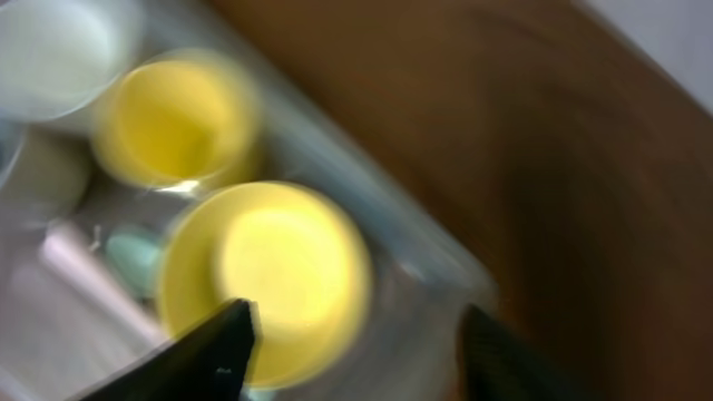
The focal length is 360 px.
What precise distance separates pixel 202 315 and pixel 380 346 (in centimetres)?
13.5

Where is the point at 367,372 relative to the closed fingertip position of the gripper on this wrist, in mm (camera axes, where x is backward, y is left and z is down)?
(-182, -11, 98)

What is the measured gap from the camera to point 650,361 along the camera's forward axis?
1.000ft

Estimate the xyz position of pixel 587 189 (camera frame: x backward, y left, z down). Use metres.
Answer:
(-0.325, -0.212, -0.008)

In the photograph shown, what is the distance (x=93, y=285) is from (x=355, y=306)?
198 millimetres

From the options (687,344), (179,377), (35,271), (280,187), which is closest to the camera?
(179,377)

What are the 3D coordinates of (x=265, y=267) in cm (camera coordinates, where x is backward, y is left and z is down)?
(-24.5, 5.9, 4.7)

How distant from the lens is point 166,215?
27.8 centimetres

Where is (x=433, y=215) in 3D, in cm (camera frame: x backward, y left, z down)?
(-30.5, -6.8, 1.4)

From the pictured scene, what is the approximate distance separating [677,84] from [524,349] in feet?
1.381

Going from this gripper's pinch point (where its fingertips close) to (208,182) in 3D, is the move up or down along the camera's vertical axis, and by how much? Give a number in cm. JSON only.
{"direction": "up", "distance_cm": 4.5}

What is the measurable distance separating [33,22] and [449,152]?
0.297 metres

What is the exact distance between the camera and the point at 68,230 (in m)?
0.268

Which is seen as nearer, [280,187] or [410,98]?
[280,187]

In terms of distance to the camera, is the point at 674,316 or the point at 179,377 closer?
the point at 179,377

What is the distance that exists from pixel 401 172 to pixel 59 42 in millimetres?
247

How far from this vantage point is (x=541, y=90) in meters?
0.336

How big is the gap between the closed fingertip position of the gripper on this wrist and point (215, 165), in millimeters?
157

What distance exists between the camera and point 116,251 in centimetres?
26.9

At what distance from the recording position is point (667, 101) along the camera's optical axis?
350 millimetres

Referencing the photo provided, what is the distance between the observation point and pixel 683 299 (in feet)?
1.043

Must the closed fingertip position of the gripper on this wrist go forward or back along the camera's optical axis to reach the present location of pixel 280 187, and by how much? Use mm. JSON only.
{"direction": "forward", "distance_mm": 131}

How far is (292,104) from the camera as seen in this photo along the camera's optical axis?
30.7 centimetres

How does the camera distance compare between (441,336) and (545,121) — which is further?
(545,121)

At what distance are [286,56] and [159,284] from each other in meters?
0.210

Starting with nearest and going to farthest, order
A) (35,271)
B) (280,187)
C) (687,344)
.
(280,187) < (35,271) < (687,344)

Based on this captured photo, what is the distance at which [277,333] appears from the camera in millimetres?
237
